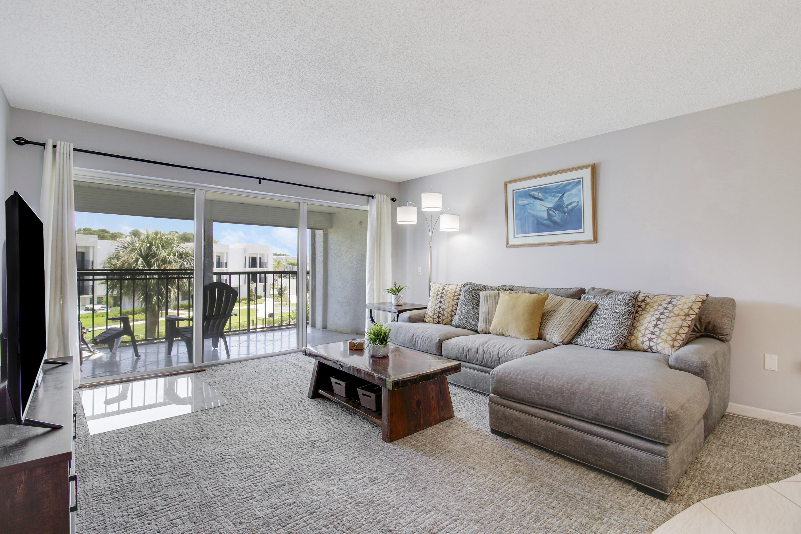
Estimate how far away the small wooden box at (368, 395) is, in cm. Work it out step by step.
Endpoints: (371, 383), (371, 409)
Real size ≈ 18.3 cm
Apparent size = 409 − 383 = 26 px
Focal length ≈ 380 px
Distance from the camera = focal length × real size ÷ apparent size = 380 × 18.3 ÷ 26 = 267.5 cm
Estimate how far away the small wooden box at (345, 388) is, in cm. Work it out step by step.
Endpoints: (330, 378), (365, 384)
Real size ≈ 27.0 cm
Apparent size = √((365 − 330)² + (384 − 378)²) = 36 px
Distance from the camera = focal length × real size ÷ apparent size = 380 × 27.0 ÷ 36 = 285.0 cm
